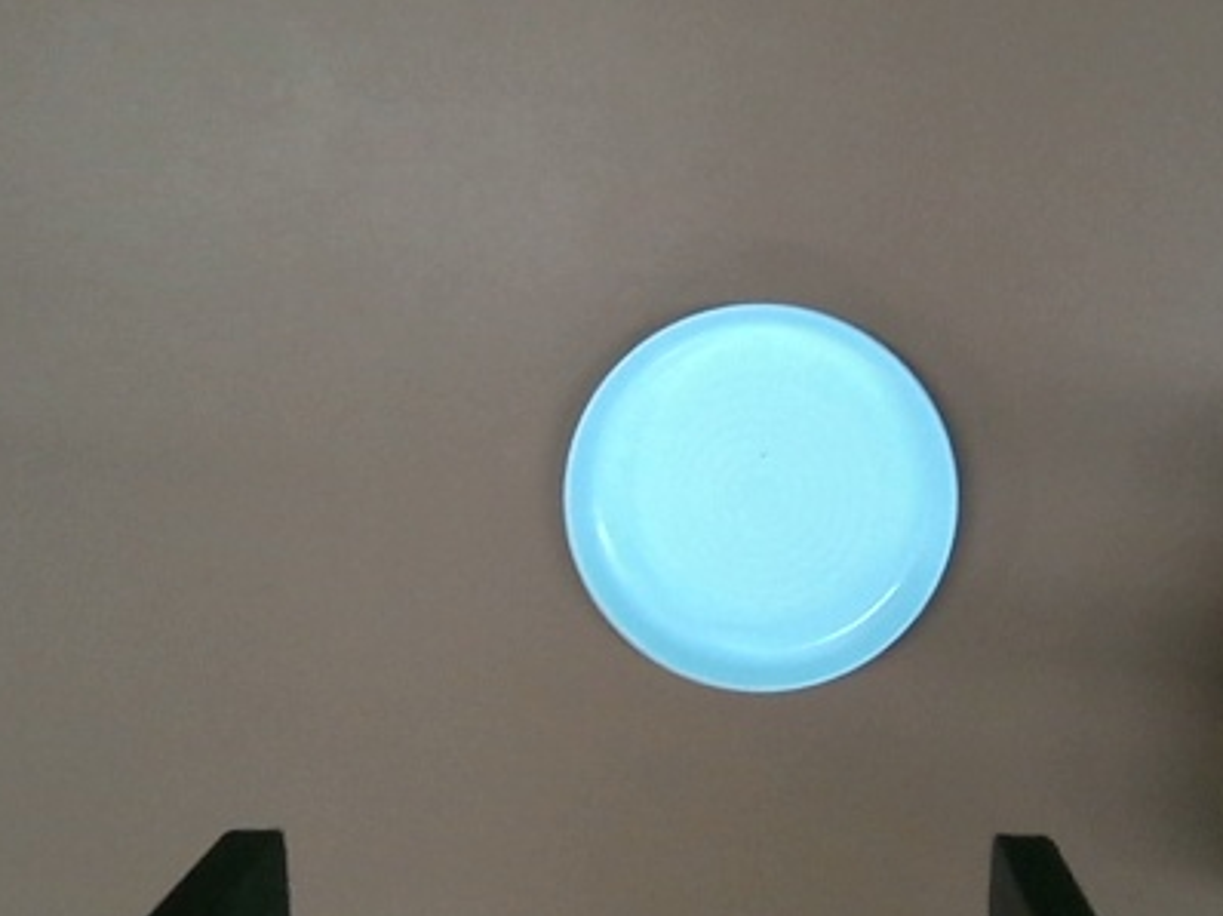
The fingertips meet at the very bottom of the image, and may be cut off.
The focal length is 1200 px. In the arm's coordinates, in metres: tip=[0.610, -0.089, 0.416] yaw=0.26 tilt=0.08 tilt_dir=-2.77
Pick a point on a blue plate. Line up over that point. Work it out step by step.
Blue plate: pixel (760, 496)
Where the gripper would land: (761, 496)
Gap right in the image ≈ 0.000 m
Gap up in the image ≈ 0.000 m
Image right, in the arm's axes = (cos(yaw), sin(yaw)) = (cos(0.26), sin(0.26)) = (0.966, 0.257)
Image up, in the arm's axes = (-sin(yaw), cos(yaw)) = (-0.257, 0.966)
Move = gap right * image right + gap up * image up = 0.000 * (0.966, 0.257) + 0.000 * (-0.257, 0.966) = (0.000, 0.000) m
Target = tip + move = (0.610, -0.089) + (0.000, 0.000) = (0.610, -0.089) m
Distance to move = sqrt(0.000^2 + 0.000^2) = 0.000 m
Lined up before the move (within 0.02 m)? 0.000 < 0.02, so yes
